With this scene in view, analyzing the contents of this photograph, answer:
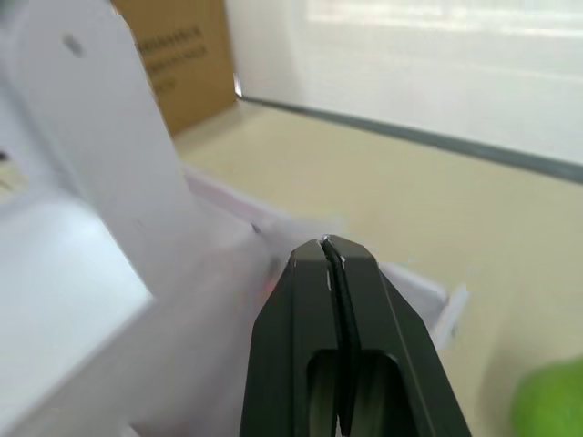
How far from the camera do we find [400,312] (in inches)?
2.59

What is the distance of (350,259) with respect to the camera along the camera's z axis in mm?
76

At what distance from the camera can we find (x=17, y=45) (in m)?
0.097

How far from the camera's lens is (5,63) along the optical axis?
98 millimetres

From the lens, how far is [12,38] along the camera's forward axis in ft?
0.315

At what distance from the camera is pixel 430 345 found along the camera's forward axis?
2.44 inches

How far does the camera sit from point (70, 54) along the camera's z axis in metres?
0.108

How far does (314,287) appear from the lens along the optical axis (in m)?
0.069

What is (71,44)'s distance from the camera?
0.352ft
